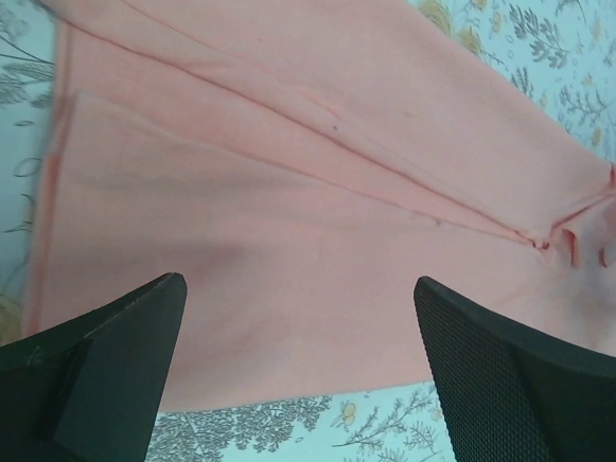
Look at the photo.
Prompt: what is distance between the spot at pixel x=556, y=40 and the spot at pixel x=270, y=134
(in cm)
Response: They're about 30.3 cm apart.

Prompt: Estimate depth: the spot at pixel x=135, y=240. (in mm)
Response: Maybe 175 mm.

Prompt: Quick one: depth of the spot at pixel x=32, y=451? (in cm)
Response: Its depth is about 6.7 cm.

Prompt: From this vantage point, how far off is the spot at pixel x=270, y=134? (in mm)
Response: I'd estimate 206 mm.

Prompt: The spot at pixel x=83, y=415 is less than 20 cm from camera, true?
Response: yes

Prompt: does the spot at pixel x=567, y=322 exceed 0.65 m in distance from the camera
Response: no

